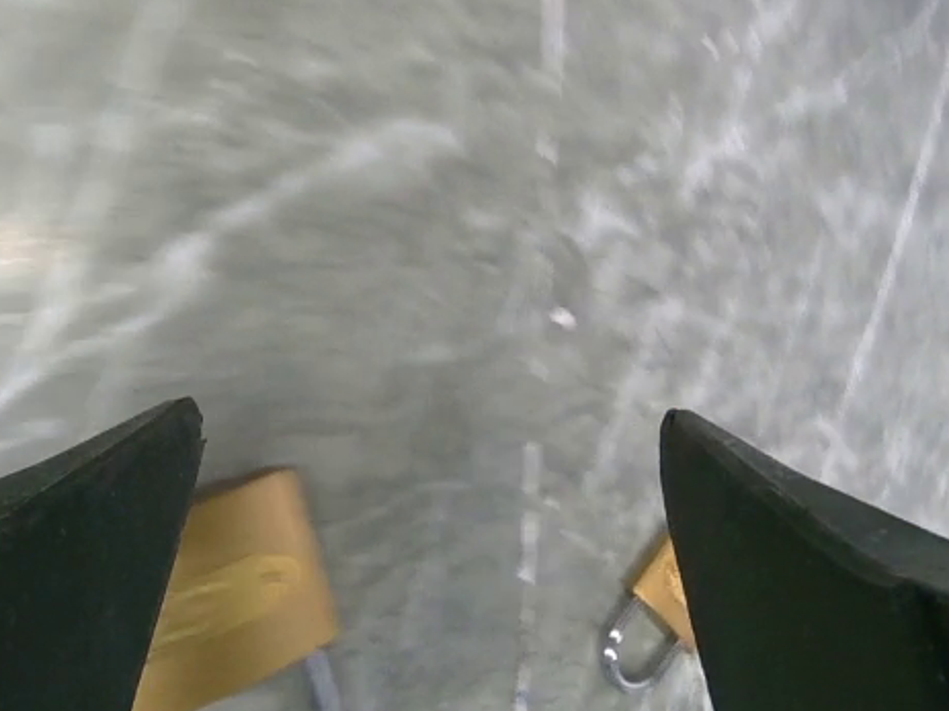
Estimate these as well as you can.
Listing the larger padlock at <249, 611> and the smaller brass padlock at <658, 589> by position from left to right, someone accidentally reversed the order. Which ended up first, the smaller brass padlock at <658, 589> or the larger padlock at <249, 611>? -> The smaller brass padlock.
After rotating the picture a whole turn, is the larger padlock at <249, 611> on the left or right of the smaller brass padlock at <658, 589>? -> Left.
